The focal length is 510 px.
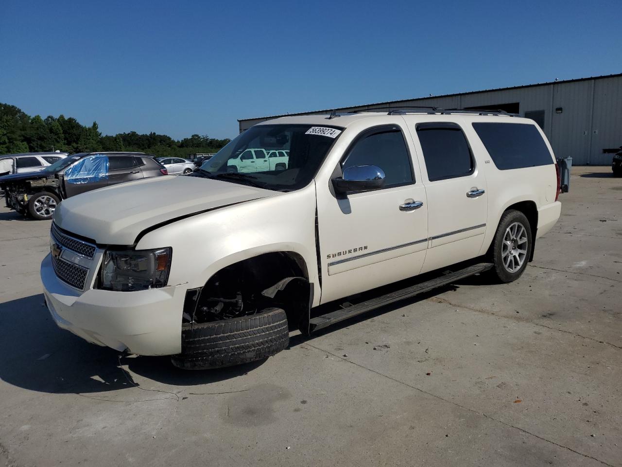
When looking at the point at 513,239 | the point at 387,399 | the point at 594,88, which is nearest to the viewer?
the point at 387,399

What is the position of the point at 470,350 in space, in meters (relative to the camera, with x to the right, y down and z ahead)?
(1.30, 0.96, 4.18)

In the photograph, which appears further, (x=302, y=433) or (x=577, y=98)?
(x=577, y=98)

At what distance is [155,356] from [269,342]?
1.11 metres

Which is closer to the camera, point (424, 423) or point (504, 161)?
point (424, 423)

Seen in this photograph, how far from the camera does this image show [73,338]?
454cm

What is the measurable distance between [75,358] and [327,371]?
80.4 inches

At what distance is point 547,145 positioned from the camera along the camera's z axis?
6.26 m

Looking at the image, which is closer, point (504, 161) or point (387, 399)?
point (387, 399)

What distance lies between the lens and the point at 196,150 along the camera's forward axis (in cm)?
6512

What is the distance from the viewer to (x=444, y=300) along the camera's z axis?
5.48 meters

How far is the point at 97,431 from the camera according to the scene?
312cm

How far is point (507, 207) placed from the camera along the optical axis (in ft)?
18.6

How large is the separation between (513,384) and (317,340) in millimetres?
1622

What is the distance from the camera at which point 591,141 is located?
31219 millimetres

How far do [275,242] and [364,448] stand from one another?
1.47m

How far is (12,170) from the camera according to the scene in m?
18.0

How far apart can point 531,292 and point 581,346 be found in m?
1.54

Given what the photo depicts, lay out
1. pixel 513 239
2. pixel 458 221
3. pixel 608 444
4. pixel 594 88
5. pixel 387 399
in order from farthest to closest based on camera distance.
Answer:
pixel 594 88, pixel 513 239, pixel 458 221, pixel 387 399, pixel 608 444

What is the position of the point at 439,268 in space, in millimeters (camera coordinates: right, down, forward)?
(1330, 365, 5309)

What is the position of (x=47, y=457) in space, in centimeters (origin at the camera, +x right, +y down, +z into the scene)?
(-147, 125, 286)

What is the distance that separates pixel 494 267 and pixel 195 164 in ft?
63.6

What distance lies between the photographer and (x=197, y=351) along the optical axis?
3.41 meters
